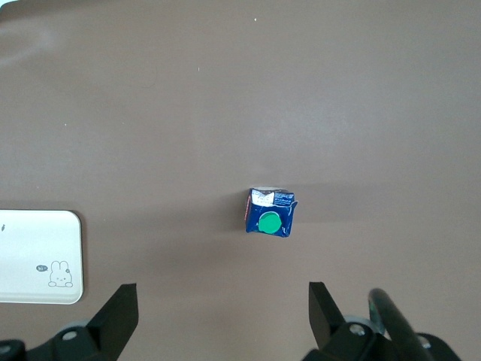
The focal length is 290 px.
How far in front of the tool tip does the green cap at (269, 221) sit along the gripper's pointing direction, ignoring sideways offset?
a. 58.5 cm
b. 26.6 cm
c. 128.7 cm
b. 26.6 cm
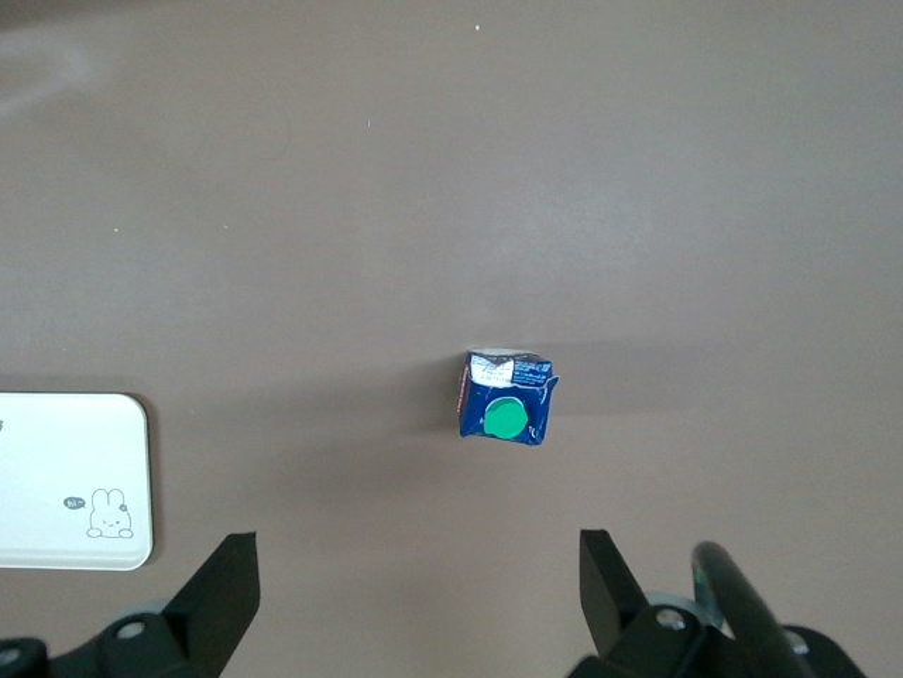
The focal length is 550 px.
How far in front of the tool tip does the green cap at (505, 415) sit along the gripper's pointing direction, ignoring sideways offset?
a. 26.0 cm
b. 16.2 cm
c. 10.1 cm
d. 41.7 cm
a. 26.0 cm
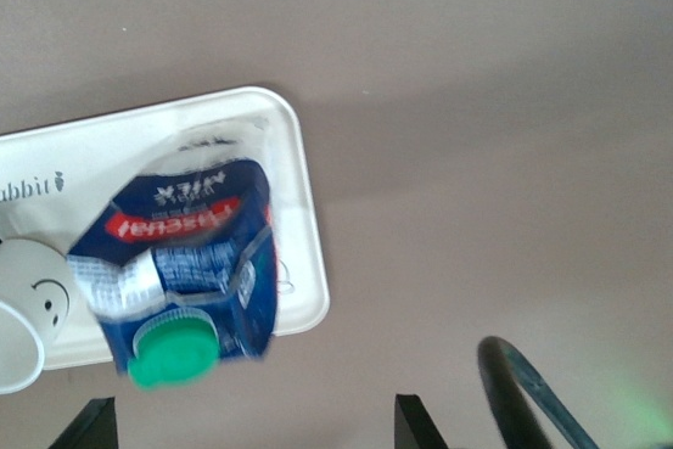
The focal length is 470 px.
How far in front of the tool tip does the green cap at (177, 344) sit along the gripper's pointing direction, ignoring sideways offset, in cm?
1.7 cm
